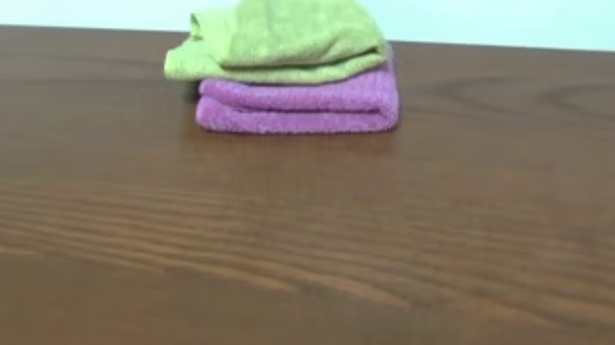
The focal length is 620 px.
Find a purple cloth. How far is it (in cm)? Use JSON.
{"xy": [349, 106], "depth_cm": 44.2}
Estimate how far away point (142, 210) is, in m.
0.398
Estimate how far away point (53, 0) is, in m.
0.667
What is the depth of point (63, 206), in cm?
40.7
